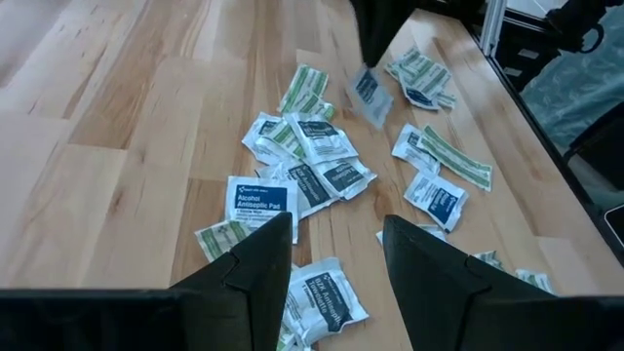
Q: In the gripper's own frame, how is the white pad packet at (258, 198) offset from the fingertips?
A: 5.1 cm left, then 3.7 cm down, then 11.5 cm forward
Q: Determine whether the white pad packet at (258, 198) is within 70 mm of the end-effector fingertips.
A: No
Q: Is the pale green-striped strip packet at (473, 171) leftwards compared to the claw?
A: No
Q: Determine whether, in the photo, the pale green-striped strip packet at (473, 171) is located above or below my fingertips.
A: Above
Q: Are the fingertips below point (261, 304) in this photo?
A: No
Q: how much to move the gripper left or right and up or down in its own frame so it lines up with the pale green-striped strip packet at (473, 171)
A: 15.2 cm right, then 4.8 cm down
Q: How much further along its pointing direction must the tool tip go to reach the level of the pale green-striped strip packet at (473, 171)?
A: About 20.9 cm
